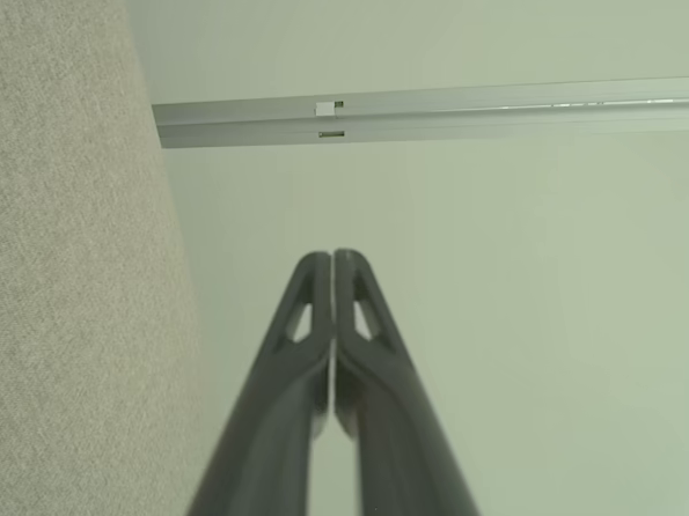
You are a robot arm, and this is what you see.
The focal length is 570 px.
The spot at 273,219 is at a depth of 820mm.
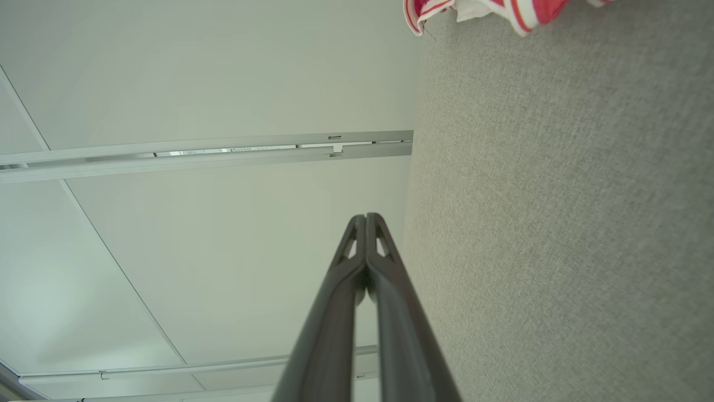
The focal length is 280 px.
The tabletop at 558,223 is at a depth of 153mm.
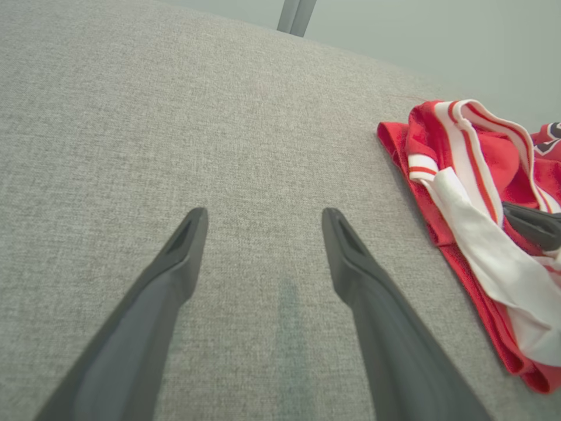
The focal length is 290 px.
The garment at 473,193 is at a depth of 169mm.
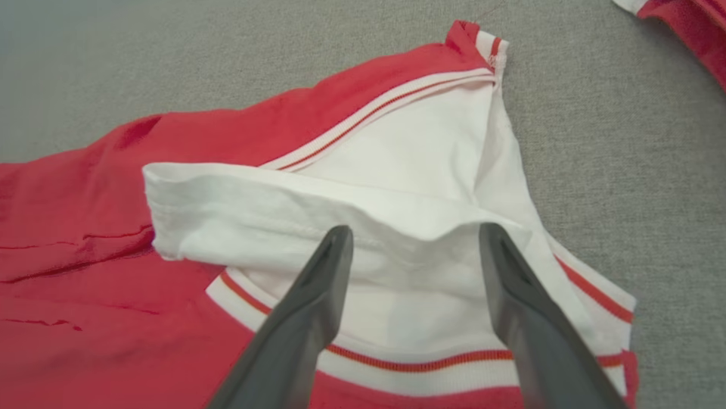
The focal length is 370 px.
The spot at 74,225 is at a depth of 232mm.
